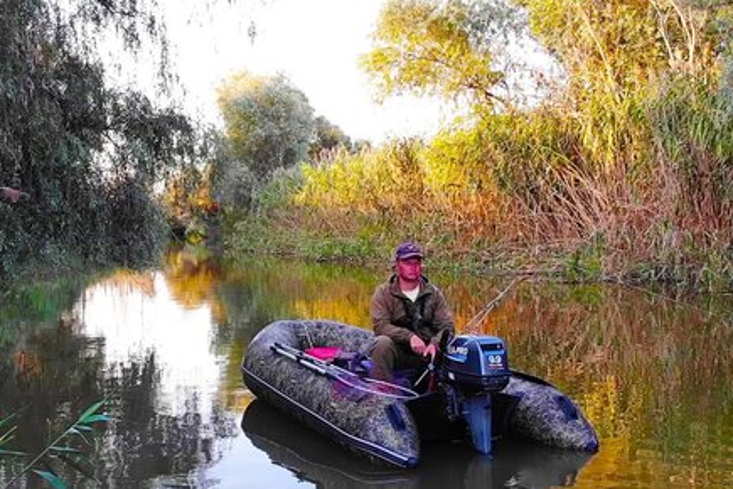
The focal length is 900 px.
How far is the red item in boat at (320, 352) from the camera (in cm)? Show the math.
Edge pixels: (304, 351), (339, 353)
Actual span ≈ 29.8 cm
Apparent span = sqrt((339 - 304)^2 + (353 - 351)^2) = 35 px
Depth = focal length * actual span / apparent span = 900 * 29.8 / 35 = 766.3 cm
